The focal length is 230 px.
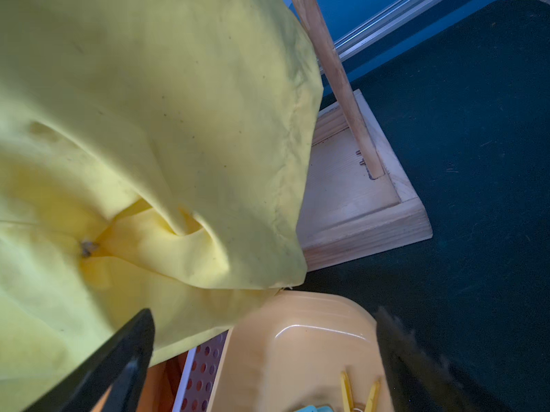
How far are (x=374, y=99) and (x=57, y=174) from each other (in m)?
0.455

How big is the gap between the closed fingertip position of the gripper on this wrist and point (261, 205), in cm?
11.7

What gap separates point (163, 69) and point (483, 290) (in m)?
0.305

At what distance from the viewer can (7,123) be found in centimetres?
8.0

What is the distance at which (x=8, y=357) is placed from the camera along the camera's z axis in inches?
4.85

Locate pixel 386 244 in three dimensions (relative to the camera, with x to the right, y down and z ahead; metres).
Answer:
(0.124, 0.039, 0.270)

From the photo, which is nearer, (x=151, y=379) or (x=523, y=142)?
(x=523, y=142)

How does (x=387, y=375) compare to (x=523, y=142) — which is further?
(x=523, y=142)

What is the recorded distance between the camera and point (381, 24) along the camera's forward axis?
0.397 metres

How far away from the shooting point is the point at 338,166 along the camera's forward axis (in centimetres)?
38.1

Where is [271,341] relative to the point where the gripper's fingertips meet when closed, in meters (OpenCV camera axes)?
(0.000, 0.106, 0.190)

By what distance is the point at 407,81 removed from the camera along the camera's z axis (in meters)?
0.397

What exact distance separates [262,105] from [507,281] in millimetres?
251

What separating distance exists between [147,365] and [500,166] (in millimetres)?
347

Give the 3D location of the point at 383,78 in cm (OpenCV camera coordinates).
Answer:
(20.2, -22.5, 43.6)

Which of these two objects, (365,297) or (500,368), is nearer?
(500,368)

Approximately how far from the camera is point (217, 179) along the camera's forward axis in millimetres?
177

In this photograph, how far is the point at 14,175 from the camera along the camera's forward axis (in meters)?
0.091

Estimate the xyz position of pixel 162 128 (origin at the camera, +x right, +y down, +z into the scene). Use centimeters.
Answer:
(-7.5, -4.9, 14.7)

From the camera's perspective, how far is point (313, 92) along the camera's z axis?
20.5 cm

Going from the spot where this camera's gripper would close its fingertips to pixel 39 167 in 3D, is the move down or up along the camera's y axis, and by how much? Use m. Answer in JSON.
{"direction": "up", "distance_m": 0.062}

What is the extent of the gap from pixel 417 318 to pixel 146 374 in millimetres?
234

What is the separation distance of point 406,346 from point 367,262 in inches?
8.27

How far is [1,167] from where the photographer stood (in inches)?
3.43

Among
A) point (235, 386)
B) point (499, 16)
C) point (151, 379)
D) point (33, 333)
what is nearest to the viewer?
point (33, 333)

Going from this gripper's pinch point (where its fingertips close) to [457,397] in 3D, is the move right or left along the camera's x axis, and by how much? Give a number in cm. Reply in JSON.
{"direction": "right", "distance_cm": 5.2}

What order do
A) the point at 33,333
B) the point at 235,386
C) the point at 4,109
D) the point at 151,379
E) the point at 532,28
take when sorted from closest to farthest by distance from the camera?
1. the point at 4,109
2. the point at 33,333
3. the point at 235,386
4. the point at 151,379
5. the point at 532,28
